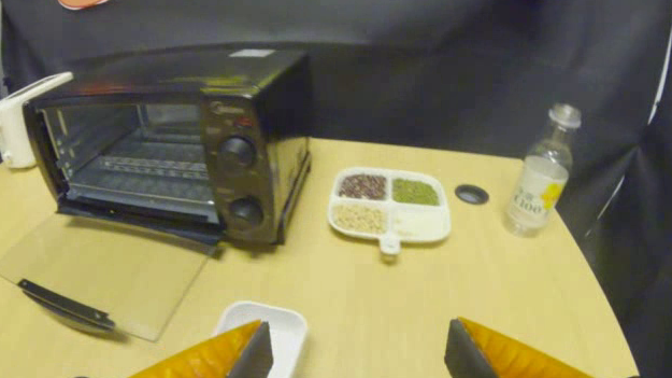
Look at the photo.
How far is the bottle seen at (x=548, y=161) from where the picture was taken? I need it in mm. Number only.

361

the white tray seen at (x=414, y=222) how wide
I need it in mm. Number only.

153

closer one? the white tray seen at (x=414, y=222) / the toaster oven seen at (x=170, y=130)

white tray

